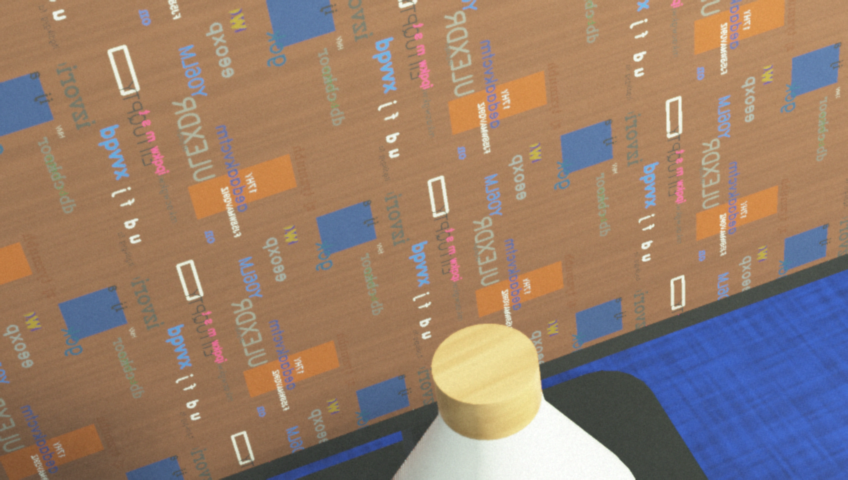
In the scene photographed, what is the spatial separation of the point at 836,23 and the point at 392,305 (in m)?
0.202

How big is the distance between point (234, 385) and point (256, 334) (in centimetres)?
2.7

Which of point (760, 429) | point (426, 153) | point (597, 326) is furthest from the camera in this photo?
point (760, 429)

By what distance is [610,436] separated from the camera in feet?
2.681

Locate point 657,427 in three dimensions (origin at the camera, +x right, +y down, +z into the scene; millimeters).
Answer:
(117, 94, 818)

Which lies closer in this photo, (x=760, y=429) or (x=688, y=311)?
(x=688, y=311)

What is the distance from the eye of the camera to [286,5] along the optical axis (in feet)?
1.754

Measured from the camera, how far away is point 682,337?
0.872m

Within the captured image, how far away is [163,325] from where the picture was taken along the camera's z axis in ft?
1.985

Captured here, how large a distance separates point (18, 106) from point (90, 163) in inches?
1.36

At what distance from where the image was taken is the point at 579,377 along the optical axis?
848 mm

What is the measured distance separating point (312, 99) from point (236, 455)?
17.4cm

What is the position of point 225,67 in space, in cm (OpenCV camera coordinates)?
(-6.6, -5.7, 54.2)

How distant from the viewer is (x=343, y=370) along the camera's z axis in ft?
2.145

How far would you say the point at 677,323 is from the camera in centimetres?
70.8

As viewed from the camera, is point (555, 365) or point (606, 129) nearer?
point (606, 129)

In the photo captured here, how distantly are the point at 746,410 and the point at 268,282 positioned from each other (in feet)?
1.055

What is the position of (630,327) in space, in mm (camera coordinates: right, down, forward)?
(88, 37, 698)

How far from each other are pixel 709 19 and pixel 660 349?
0.986 feet

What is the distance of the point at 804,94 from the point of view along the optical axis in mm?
645

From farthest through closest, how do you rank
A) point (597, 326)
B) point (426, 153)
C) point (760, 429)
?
point (760, 429) > point (597, 326) > point (426, 153)

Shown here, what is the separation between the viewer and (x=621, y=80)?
1.990ft

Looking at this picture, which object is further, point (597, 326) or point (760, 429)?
point (760, 429)
